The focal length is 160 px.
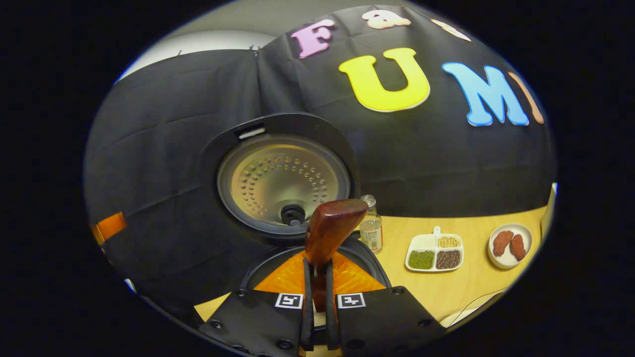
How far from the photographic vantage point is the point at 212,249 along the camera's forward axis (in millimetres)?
571

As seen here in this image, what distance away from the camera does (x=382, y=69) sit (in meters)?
0.433

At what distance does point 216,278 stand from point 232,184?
0.767m

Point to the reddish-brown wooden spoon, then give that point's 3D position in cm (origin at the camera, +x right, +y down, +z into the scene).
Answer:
(331, 225), at (0.6, 2.6, 8.0)

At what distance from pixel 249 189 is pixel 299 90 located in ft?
2.284

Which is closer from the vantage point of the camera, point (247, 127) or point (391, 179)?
point (247, 127)

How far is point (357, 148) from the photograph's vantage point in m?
0.601

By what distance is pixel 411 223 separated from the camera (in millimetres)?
485

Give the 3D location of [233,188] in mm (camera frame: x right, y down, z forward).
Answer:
(-118, 10, 197)

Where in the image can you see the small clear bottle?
[371, 230]

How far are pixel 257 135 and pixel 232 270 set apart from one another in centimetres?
82.9

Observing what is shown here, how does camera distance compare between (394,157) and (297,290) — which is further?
(394,157)

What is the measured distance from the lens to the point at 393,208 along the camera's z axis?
589 millimetres

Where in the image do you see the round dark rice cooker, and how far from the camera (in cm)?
[278, 183], 20.8 cm

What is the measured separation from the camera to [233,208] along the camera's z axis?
0.208m

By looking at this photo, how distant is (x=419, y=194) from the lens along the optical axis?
51.7 cm

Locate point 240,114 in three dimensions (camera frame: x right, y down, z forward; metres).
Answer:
(-0.456, -0.443, 0.763)

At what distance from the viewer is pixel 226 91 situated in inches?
27.37

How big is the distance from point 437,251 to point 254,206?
45.4 centimetres

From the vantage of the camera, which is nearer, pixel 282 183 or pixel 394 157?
pixel 282 183
